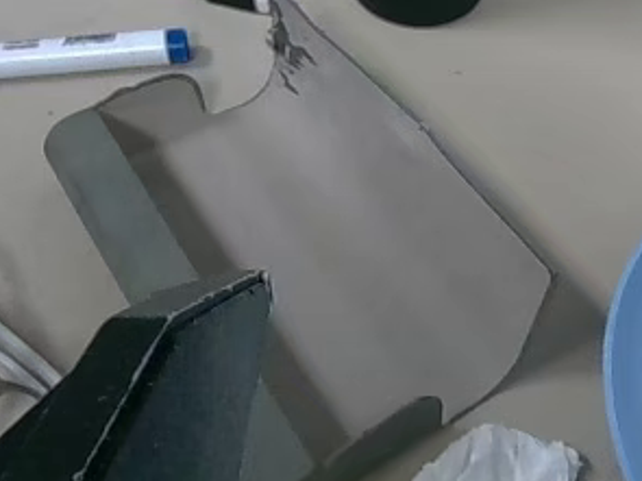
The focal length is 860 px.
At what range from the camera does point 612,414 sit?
221mm

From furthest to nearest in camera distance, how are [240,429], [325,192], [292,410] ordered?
[325,192], [292,410], [240,429]

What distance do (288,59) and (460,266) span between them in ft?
0.356

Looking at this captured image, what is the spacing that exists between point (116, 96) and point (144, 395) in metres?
0.238

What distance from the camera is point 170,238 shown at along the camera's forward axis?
0.267 meters

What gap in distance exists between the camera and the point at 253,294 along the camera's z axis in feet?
0.339

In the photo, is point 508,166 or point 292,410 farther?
point 508,166

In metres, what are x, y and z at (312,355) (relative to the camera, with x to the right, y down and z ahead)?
(-0.002, 0.034, 0.262)

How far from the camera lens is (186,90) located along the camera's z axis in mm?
324

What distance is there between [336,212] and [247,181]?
0.034 meters

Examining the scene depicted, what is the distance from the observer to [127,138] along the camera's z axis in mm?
293

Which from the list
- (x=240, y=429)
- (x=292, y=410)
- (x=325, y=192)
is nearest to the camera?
(x=240, y=429)

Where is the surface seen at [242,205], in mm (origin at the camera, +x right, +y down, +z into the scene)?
(-26, -12, 299)

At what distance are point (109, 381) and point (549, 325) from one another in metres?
0.215

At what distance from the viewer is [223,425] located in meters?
0.092

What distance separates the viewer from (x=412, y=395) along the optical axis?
25.5cm

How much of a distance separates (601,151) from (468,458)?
0.132 meters

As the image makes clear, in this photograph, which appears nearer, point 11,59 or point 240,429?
point 240,429

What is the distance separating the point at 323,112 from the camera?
0.323 m

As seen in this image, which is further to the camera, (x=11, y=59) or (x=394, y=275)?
(x=11, y=59)

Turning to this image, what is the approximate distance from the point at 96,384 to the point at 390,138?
24.5 cm

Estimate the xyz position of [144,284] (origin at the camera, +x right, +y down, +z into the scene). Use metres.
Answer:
(-0.049, 0.012, 0.257)

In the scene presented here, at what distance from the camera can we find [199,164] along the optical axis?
1.003ft
